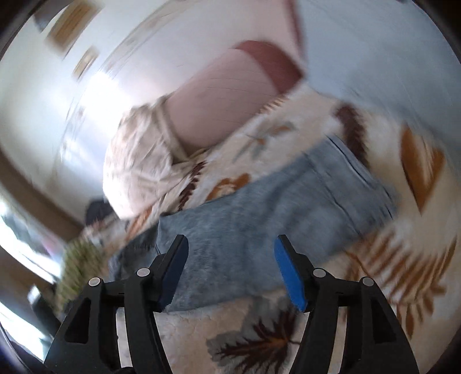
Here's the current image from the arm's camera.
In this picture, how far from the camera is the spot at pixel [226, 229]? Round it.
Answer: 29 centimeters
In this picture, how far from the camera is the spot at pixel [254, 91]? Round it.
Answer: 47 centimeters
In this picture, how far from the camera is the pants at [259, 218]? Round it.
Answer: 28 centimeters
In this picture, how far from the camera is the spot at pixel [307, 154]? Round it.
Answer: 29 centimeters
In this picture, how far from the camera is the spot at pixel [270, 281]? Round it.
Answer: 21 centimeters
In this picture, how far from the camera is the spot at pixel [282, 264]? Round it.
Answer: 9 centimeters
